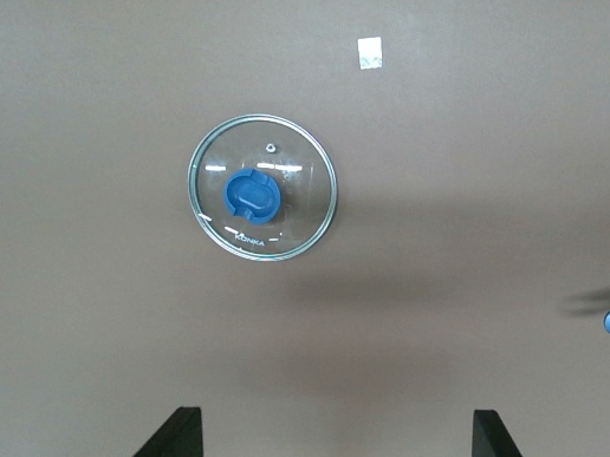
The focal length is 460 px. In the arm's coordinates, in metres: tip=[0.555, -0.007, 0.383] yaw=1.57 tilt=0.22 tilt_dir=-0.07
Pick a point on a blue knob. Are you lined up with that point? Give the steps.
Blue knob: pixel (251, 191)
Going straight down, the gripper lands at: (364, 196)
Error right in the picture ≈ -0.117 m
Error up in the picture ≈ 0.019 m
Picture right, in the arm's axes = (cos(yaw), sin(yaw)) = (cos(1.57), sin(1.57)) = (0.001, 1.000)
Picture up, in the arm's axes = (-sin(yaw), cos(yaw)) = (-1.000, 0.001)
Move = error right × picture right + error up × picture up = -0.117 × (0.001, 1.000) + 0.019 × (-1.000, 0.001) = (-0.019, -0.117) m
Target = tip + move = (0.555, -0.007) + (-0.019, -0.117) = (0.536, -0.124) m
Distance to move = √((-0.019)² + (-0.117)²) = 0.119 m
Lined up (within 0.02 m)? 0.119 ≥ 0.02, so no
